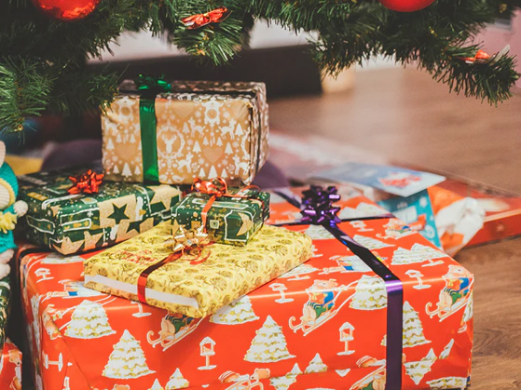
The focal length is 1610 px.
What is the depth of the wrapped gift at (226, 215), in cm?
216.3
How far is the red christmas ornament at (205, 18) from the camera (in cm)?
211.0
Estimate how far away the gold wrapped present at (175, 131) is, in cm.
226.6
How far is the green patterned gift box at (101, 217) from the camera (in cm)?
224.9
